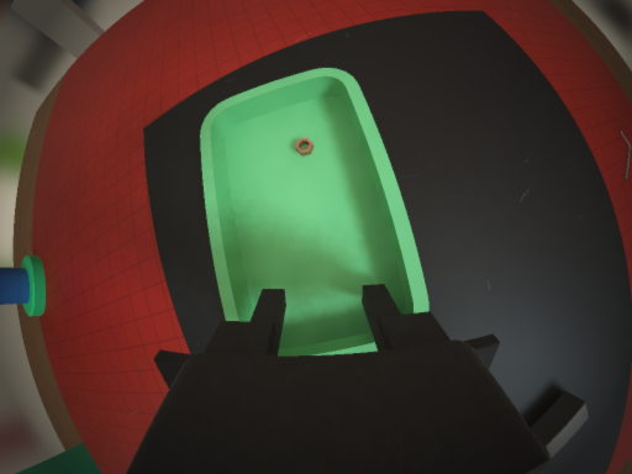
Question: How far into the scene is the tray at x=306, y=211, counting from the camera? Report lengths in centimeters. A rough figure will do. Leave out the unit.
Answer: 14

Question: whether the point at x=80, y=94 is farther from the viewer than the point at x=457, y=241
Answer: Yes

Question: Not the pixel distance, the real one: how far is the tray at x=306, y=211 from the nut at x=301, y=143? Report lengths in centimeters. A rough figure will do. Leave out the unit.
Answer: 4

